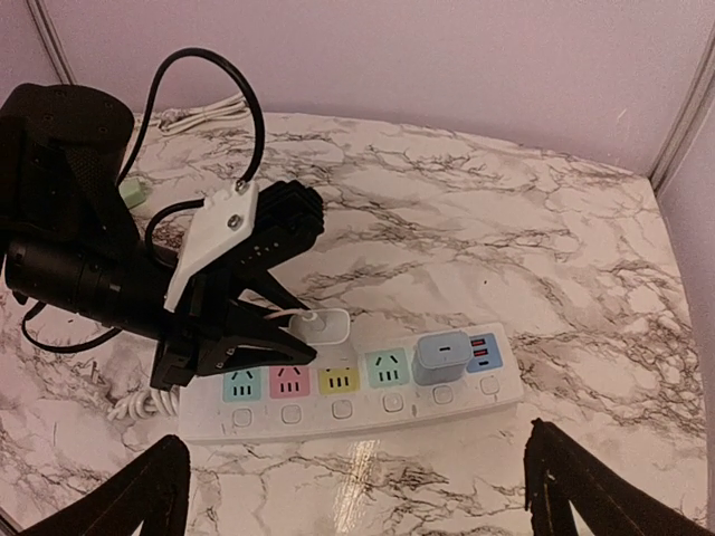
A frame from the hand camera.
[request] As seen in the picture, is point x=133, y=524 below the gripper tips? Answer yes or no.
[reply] Yes.
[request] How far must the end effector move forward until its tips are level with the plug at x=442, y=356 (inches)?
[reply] 6.2 in or so.
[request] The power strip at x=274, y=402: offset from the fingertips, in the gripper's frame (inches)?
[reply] In the end effector's own frame, reaching the power strip at x=274, y=402 takes a move of 2.4 in to the left, 5.8 in down and 6.4 in forward.
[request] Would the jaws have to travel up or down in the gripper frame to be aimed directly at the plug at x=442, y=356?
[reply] To aim directly at the plug at x=442, y=356, the end effector must shift, in its own frame, down.
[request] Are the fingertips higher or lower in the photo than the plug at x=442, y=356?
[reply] In the photo, the fingertips appear lower than the plug at x=442, y=356.
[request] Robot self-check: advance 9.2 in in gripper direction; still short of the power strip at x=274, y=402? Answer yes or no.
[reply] No
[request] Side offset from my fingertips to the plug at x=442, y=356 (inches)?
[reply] 2.8 in to the right to line up with the plug at x=442, y=356.
